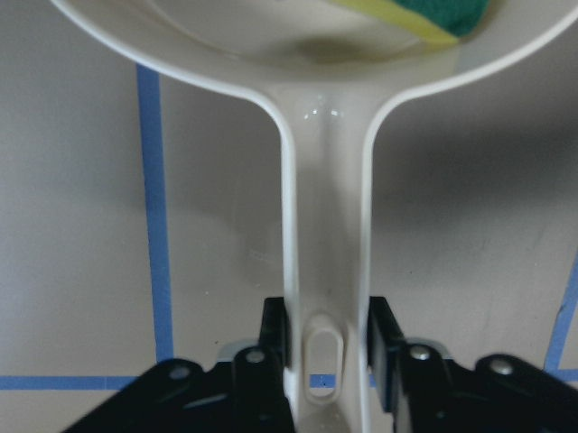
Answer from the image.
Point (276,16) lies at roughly 7.2 inches from the camera.
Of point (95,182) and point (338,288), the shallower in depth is point (338,288).
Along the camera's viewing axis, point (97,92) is 7.5 inches out.
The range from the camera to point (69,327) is 9.1 inches.
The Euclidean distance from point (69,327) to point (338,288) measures 6.3 inches.
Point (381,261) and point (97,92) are 6.5 inches apart.
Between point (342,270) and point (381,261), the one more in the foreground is point (342,270).
